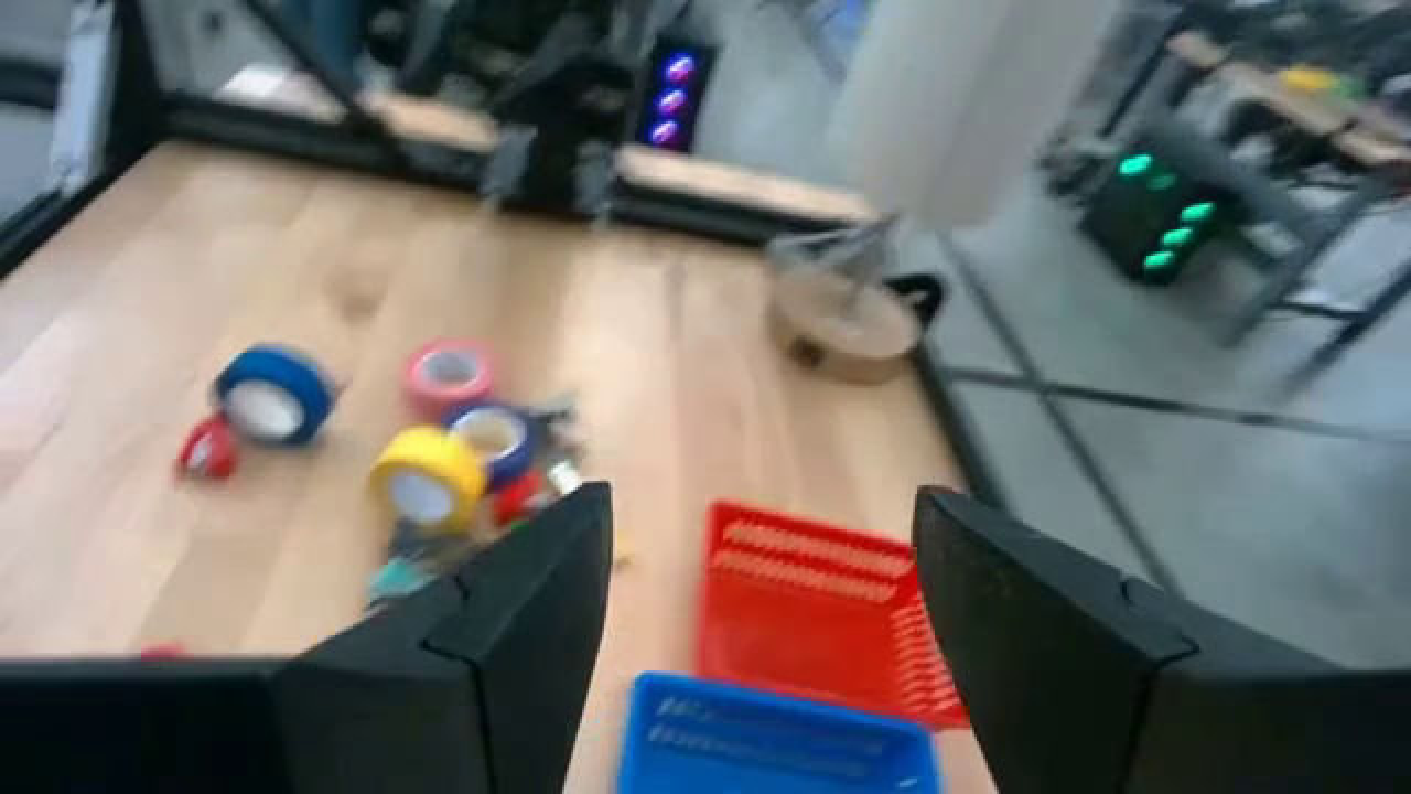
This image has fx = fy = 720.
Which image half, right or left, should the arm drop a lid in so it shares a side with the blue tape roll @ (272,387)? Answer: left
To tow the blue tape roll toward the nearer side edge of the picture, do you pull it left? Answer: yes
